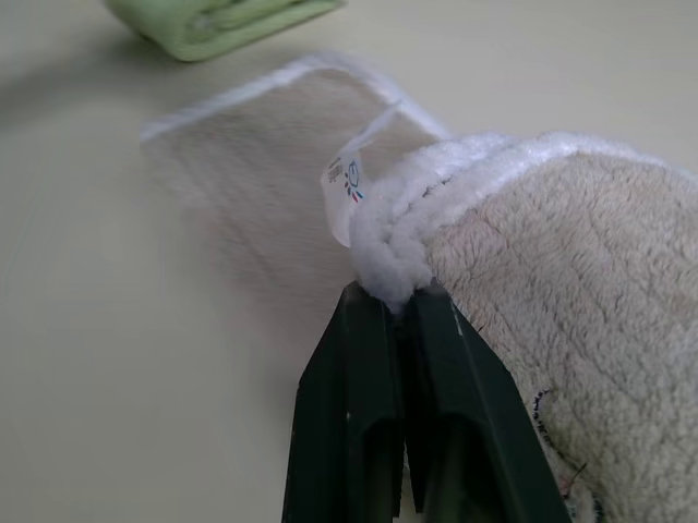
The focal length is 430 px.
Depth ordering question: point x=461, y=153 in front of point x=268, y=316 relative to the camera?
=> Yes
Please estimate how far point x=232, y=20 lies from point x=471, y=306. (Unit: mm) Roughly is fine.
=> 285 mm
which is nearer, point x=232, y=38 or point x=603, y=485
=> Point x=603, y=485
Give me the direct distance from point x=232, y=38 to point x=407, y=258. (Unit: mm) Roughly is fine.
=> 281 mm
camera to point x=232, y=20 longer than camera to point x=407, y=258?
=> Yes
